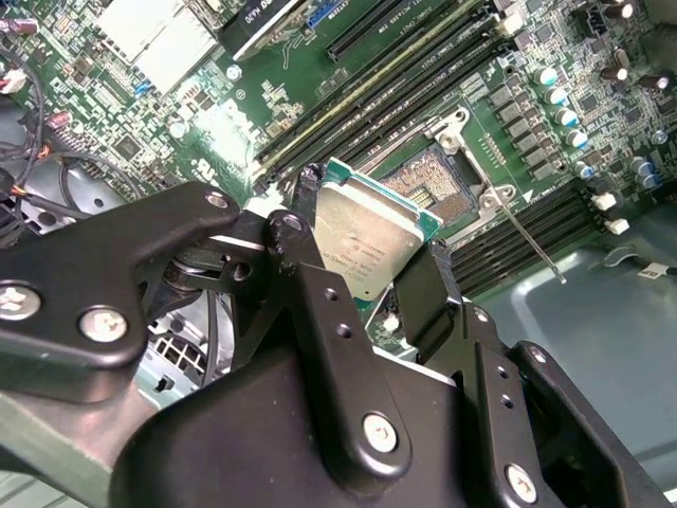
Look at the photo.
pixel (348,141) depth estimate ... 23.4 centimeters
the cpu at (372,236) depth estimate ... 15.0 centimeters
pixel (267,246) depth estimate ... 11.3 centimeters
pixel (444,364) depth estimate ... 10.4 centimeters
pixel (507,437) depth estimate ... 7.5 centimeters
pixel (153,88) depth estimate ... 22.6 centimeters
